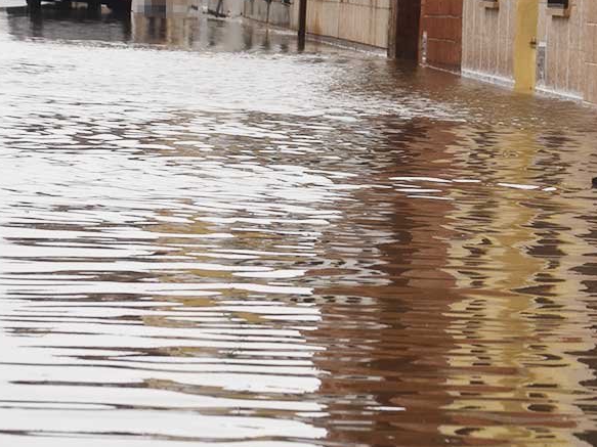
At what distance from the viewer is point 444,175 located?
39.3ft

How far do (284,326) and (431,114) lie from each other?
1110 cm

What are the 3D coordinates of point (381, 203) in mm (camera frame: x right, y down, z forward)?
(369, -91, 10307)

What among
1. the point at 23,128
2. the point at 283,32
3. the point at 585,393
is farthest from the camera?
the point at 283,32

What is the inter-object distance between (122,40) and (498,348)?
82.1ft

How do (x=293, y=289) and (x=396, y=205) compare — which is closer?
(x=293, y=289)

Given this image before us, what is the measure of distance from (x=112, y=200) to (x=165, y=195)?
1.22 ft

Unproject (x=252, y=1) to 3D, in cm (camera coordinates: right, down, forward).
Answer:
(-90, -434, 4543)

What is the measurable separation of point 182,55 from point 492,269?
62.8ft

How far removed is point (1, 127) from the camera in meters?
13.9

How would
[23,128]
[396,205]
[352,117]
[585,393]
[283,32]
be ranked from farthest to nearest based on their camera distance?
[283,32] > [352,117] > [23,128] > [396,205] > [585,393]

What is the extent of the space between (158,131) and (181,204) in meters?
4.39

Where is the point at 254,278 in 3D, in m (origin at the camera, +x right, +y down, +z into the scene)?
(-0.14, 0.18, 7.54)

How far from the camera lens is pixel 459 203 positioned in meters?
10.5

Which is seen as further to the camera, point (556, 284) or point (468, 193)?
point (468, 193)

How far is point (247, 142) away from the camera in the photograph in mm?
13577

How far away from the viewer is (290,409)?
5.29 metres

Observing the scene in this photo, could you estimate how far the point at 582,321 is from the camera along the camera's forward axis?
6864 mm

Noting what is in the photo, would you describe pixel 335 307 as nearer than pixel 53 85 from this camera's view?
Yes

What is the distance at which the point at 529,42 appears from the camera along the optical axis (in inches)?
894

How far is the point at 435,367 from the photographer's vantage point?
19.6 feet

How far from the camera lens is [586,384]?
5784 mm

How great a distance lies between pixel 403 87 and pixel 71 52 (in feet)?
18.2
